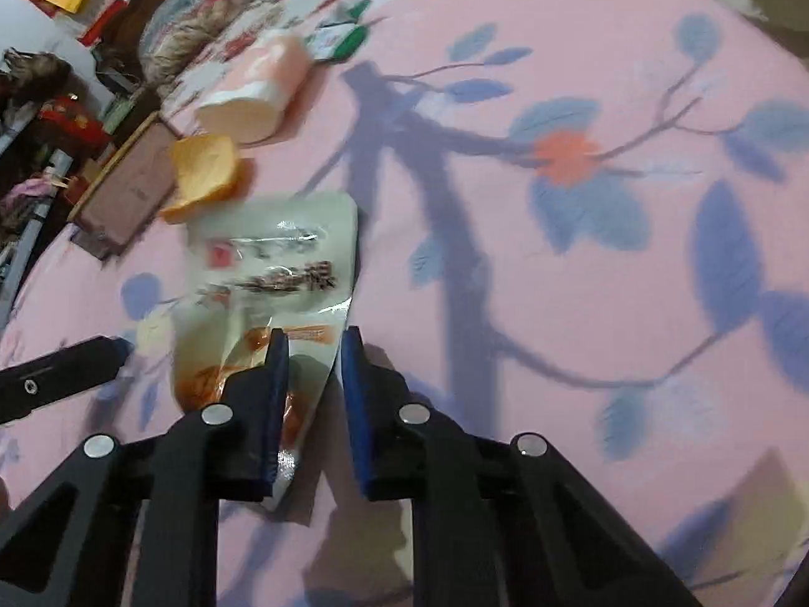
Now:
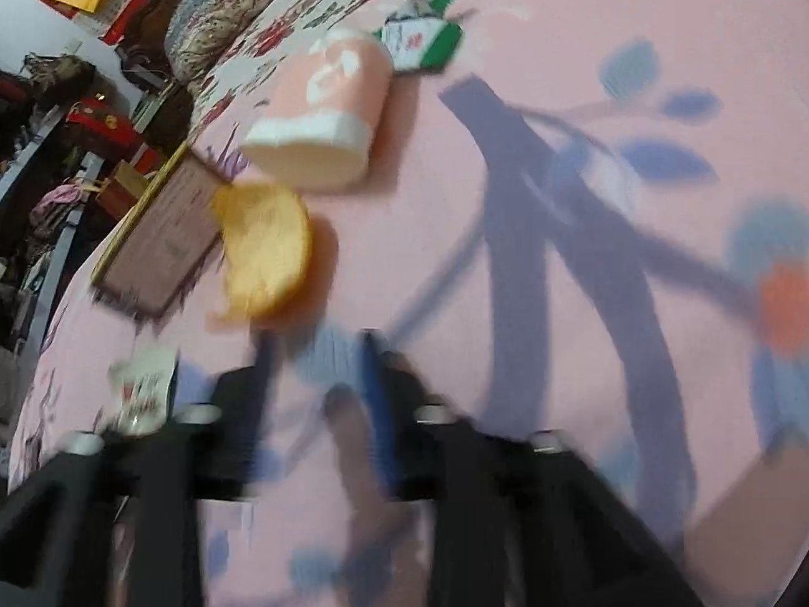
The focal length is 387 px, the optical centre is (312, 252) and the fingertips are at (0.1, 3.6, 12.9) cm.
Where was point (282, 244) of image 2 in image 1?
[218, 170]
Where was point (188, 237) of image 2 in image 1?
[150, 185]
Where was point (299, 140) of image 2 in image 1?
[236, 98]
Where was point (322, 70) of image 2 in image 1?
[260, 59]
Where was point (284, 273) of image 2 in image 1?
[216, 183]
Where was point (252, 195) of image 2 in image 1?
[202, 143]
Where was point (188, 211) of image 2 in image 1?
[152, 164]
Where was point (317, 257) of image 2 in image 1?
[241, 176]
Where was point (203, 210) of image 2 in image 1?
[163, 162]
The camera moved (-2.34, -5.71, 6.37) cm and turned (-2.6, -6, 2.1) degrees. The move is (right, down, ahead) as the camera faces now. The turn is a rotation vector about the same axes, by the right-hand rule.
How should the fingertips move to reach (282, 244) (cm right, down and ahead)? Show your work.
In image 1: (218, 170)
Lens distortion: small
With the camera's turn undone = (218, 170) rotated by (2.6, 6, -2.1) degrees = (256, 156)
Shift in y = 156 - 244 = -88 px
Pixels from centre = 156 - 252 = -96 px
Depth = (focal length · move down - pixels from centre · move ahead) / shift = (387 · (-5.71) - (-96) · 6.37) / (-88) = (-2209.77 - (-611.52)) / (-88) = -1598.25 / (-88) = 18.2 cm
Right of the camera = (x - centre x) · depth / focal length = (282 - 312) · 18.2 / 387 = -1.4 cm
Down from the camera = (y - centre y) · depth / focal length = (244 - 252) · 18.2 / 387 = -0.4 cm
From the fingertips = (right, down, depth) - fingertips = (-1.4, -0.4, 18.2) - (0.1, 3.6, 12.9) = (-1.5, -4.0, 5.3) cm
Between the fingers? no
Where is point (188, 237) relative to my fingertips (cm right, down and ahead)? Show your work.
In image 1: (150, 185)
Lens distortion: too large to triangulate
Estimated depth ≈ 25.5 cm
Right of the camera ≈ -8.5 cm
Down from the camera ≈ -1.1 cm
From the fingertips = (right, down, depth) - fingertips = (-8.5, -1.1, 25.5) - (0.1, 3.6, 12.9) = (-8.6, -4.7, 12.6) cm
Between the fingers? no
